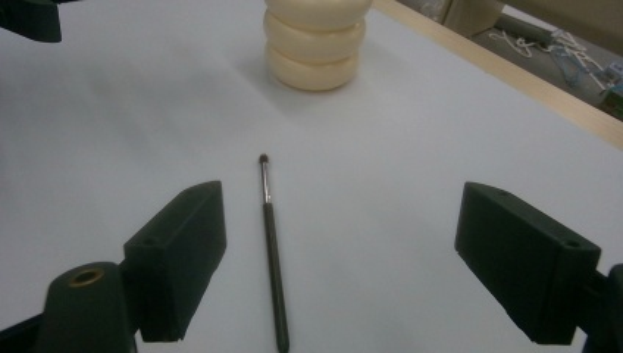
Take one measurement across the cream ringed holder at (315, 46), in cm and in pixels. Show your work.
Actual size: about 9.3 cm
Opposite edges: (266, 45), (360, 45)
Apparent size = 360 - 266 = 94 px
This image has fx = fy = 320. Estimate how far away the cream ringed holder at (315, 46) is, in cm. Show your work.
Distance = focal length * actual size / apparent size = 320 * 9.3 / 94 = 31.7 cm
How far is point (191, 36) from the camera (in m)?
0.383
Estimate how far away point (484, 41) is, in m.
1.916
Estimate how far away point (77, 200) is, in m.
0.231
